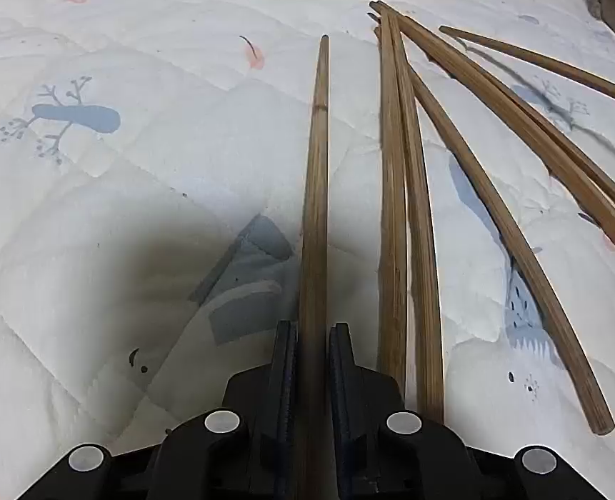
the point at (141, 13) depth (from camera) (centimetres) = 22.6
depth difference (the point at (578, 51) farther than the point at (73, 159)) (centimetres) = 13.9
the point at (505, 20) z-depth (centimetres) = 29.8
